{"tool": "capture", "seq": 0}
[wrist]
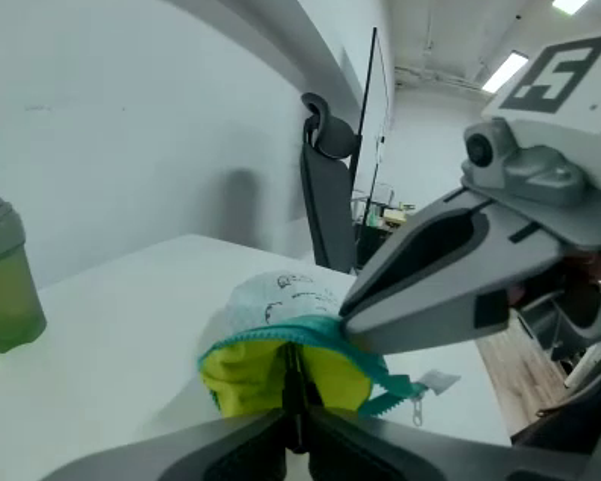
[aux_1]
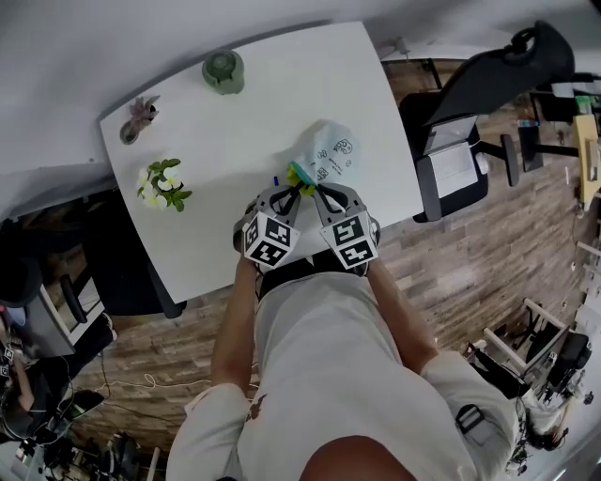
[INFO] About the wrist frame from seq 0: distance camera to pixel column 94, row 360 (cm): 14.7
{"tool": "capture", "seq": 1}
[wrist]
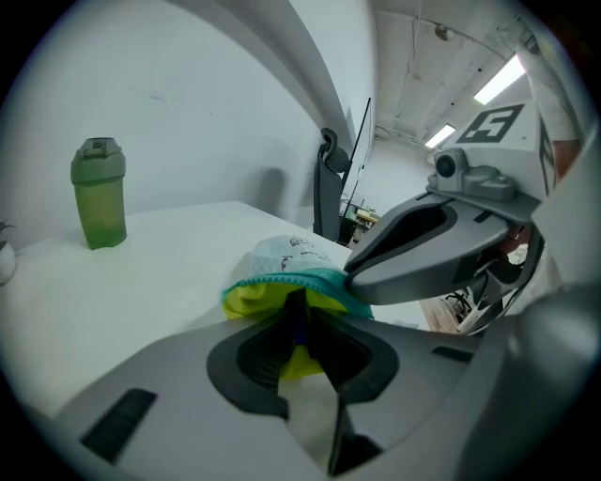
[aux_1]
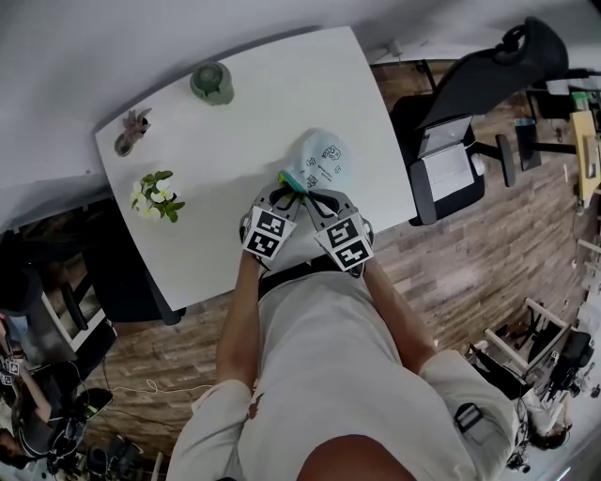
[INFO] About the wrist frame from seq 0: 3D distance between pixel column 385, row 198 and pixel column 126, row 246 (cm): 297.9
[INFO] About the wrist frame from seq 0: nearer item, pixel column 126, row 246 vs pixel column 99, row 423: pixel column 99, row 423
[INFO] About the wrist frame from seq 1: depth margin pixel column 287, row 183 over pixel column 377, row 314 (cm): 73.8
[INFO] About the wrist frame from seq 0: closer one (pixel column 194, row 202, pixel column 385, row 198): pixel column 194, row 202
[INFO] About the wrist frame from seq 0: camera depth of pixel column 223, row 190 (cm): 74.7
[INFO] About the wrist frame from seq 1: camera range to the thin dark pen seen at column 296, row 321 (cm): 10.1
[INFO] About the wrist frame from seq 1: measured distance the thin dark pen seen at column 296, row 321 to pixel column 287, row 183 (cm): 92.6
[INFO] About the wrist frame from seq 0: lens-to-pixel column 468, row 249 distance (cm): 8.8
